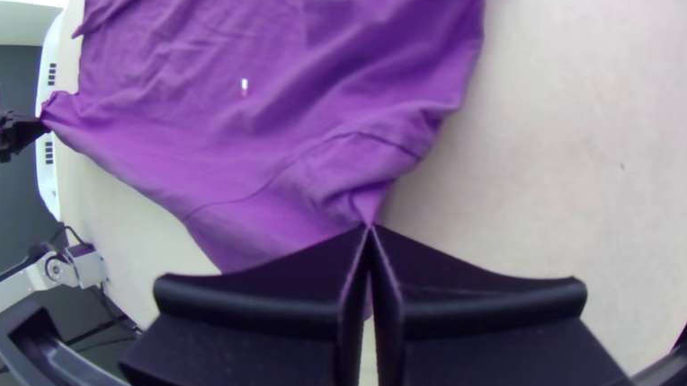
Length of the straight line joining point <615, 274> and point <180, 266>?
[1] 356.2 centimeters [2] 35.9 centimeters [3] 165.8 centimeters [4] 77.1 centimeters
[2]
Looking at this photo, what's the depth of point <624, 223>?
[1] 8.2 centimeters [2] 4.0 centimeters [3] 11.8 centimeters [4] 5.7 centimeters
[3]
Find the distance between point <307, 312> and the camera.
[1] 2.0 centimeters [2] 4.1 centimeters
[2]
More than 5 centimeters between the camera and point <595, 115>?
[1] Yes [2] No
[1]
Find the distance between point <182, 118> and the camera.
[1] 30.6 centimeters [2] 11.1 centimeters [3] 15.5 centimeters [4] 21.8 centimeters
[4]
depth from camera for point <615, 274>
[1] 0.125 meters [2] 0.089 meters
[1]
